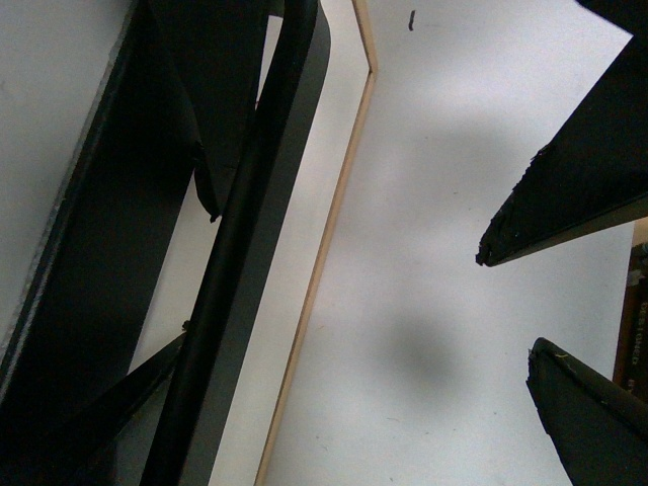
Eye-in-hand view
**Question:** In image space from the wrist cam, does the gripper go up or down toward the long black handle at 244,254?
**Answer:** up

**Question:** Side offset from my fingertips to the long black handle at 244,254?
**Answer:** left by 2.2 cm

